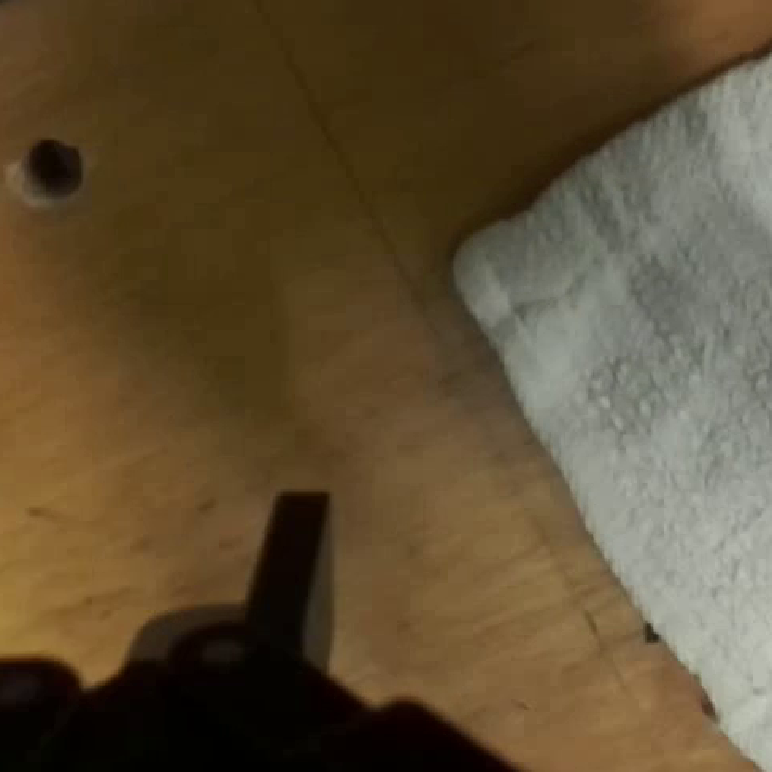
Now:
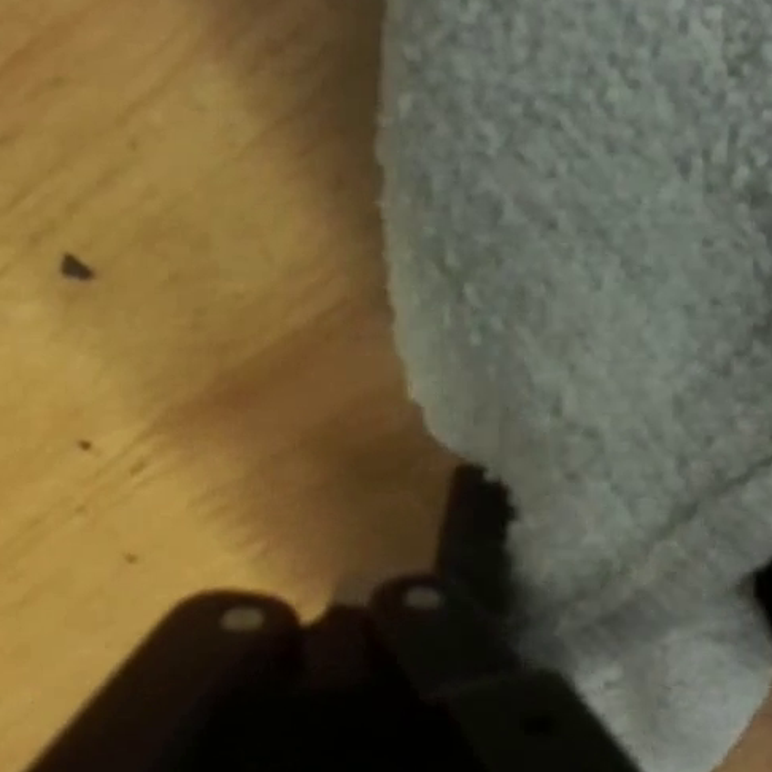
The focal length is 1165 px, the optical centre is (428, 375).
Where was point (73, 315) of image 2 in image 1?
out of view
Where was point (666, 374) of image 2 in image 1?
out of view
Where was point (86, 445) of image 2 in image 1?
out of view
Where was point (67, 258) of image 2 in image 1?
out of view
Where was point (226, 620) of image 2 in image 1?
on the gripper
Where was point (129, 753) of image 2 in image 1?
on the gripper
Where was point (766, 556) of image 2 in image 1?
out of view
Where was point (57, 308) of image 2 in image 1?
out of view
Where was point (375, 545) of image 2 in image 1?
out of view
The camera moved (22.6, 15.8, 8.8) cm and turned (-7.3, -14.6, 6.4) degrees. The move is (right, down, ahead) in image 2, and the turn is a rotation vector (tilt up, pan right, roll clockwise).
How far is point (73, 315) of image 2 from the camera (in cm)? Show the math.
Match in image 1: out of view, so can't triangulate
Estimated depth ≈ 16.3 cm
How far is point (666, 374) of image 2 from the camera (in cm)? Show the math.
Match in image 1: out of view, so can't triangulate
Estimated depth ≈ 14.8 cm
